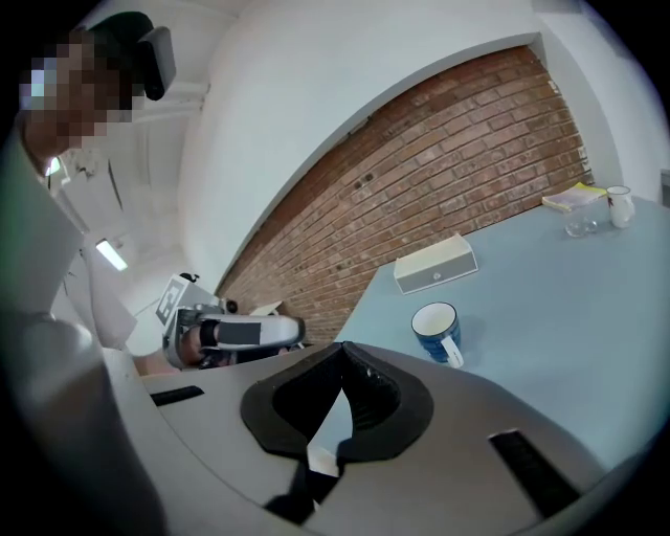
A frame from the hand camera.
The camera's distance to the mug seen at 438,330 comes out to 0.206 meters.
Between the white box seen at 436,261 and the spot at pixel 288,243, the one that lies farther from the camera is the spot at pixel 288,243.
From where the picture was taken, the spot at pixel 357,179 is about 0.716 meters away.
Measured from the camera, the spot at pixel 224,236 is 1.352 meters away.
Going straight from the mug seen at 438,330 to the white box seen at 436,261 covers 0.273 meters.
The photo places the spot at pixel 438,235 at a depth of 0.657 meters.
